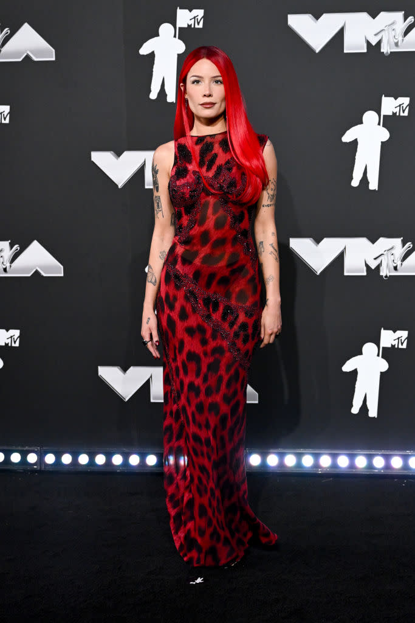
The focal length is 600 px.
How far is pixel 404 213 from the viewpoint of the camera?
306 cm

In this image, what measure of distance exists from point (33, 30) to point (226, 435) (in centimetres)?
228

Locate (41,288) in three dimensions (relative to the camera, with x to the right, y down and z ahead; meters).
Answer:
(-0.90, -0.12, 3.26)

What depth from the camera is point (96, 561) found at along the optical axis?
2.36m

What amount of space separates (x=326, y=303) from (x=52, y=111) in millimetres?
1752

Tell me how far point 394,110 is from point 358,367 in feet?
4.33

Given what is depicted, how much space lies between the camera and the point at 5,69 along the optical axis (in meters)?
3.12

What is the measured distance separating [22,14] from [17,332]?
166cm

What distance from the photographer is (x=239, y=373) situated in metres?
2.31

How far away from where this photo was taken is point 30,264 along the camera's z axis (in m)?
3.24

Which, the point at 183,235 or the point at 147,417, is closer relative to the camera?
the point at 183,235

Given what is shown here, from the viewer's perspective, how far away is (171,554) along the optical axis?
7.92ft

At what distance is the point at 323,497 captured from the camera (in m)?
2.94

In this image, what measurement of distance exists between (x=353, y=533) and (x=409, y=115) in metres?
2.01

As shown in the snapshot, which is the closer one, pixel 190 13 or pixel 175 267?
pixel 175 267

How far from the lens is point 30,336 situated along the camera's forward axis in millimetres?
3295

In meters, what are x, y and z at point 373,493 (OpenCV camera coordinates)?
(0.83, 0.91, 2.99)

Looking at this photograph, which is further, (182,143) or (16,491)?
(16,491)

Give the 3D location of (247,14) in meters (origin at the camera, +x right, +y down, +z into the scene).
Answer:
(0.20, -1.48, 2.98)

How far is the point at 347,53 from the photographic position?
9.77ft

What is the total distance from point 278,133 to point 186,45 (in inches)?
25.1
